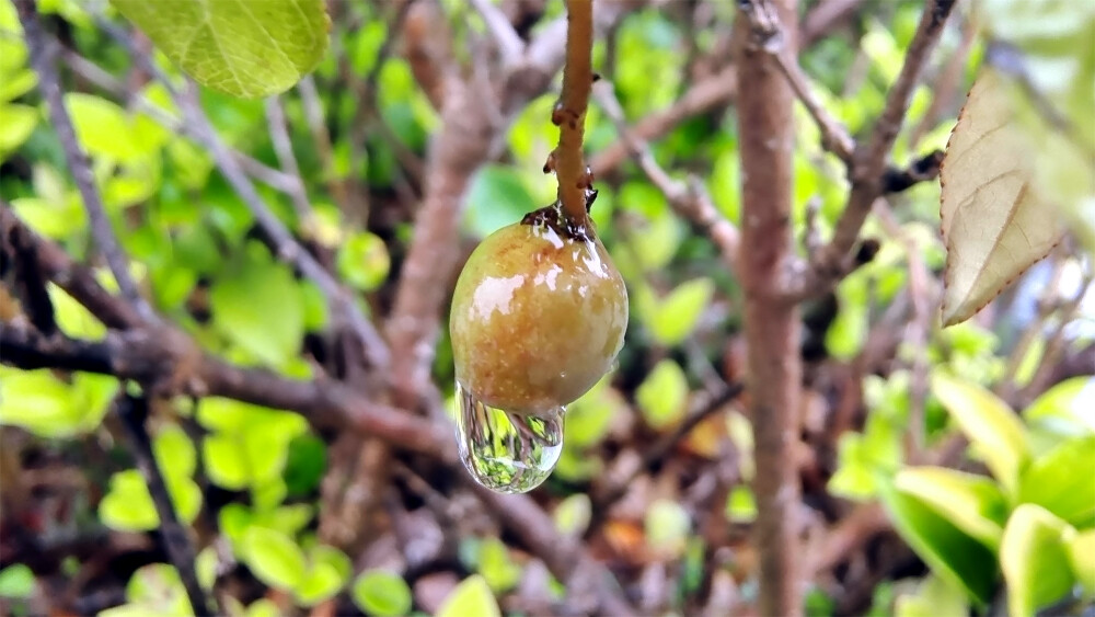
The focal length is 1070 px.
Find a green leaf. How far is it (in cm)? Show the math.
Location: (942, 544)
Opposite edges: (878, 486), (993, 592)
Span in pixels = √((993 − 878)² + (592 − 486)²) = 156 px
True span ≈ 1.4 cm
Depth = focal length × true span ÷ span in pixels = 1070 × 1.4 ÷ 156 = 9.6 cm
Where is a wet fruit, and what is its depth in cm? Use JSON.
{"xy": [537, 318], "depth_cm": 5.4}
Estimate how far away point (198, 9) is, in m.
0.047
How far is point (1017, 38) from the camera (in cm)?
3.7
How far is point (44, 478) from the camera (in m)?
0.130
